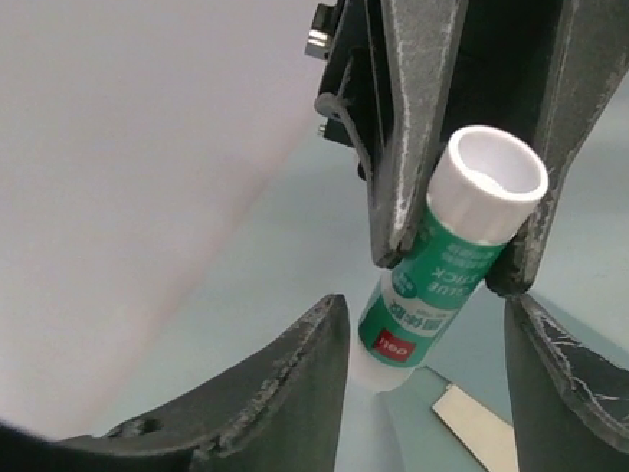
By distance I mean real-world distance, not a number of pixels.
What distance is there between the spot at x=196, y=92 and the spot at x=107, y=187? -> 0.152 m.
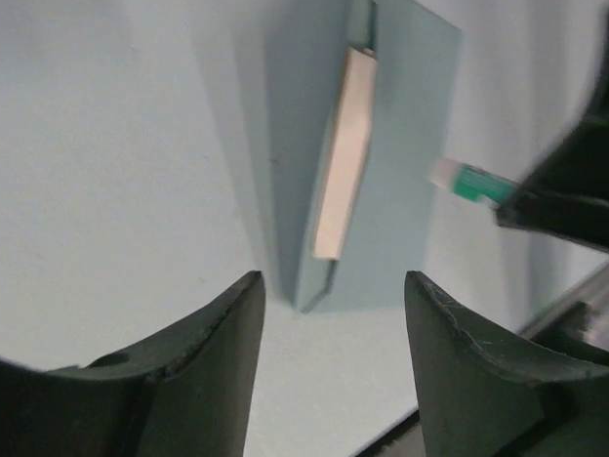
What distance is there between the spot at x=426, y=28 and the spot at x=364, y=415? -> 0.300 m.
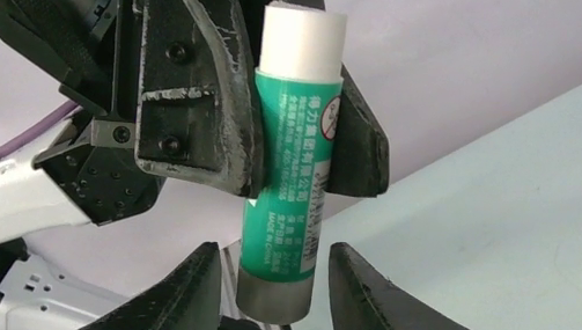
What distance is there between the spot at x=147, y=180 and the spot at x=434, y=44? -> 0.552 m.
